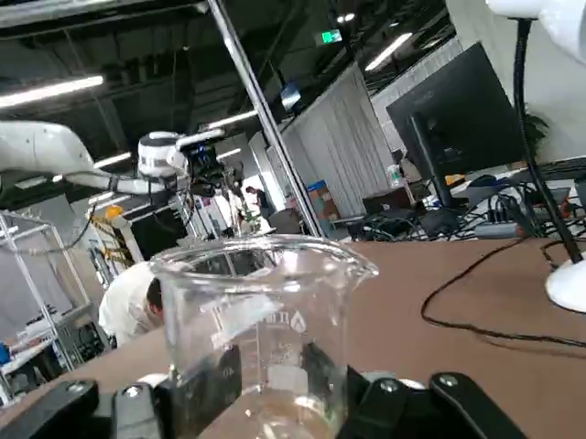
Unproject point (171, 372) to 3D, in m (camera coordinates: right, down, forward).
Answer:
(-0.042, 0.052, 0.122)

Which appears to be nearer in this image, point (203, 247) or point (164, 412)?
point (164, 412)

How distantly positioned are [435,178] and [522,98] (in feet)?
2.406

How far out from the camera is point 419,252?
80.5 centimetres

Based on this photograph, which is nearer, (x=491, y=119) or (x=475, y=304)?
(x=475, y=304)

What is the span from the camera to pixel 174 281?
0.378 feet

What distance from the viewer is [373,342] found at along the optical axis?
0.499 metres

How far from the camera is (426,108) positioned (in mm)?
1103

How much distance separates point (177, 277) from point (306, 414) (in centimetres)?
6.2

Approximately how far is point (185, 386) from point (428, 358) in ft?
1.200

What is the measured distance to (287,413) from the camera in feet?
0.381

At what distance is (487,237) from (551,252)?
19.3cm

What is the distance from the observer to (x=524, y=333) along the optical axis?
0.379 metres

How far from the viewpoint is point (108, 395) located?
0.118m

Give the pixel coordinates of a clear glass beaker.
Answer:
(260, 315)

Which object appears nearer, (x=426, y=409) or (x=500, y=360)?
(x=426, y=409)

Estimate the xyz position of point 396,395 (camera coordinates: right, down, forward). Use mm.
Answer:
(32, 54, 109)

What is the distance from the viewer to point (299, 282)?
113 millimetres
